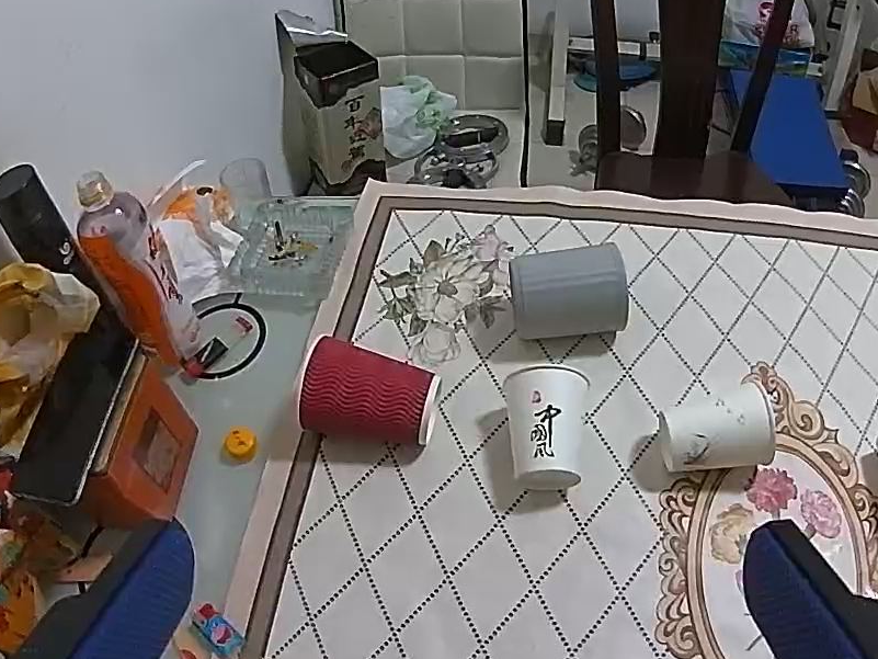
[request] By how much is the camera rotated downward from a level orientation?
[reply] 51 deg
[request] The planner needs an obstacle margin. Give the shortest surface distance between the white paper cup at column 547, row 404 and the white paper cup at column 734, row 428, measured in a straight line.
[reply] 6.5 cm
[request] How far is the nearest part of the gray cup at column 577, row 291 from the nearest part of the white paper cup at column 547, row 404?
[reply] 6.5 cm
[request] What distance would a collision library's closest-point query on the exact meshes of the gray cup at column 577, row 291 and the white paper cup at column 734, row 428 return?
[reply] 11.0 cm
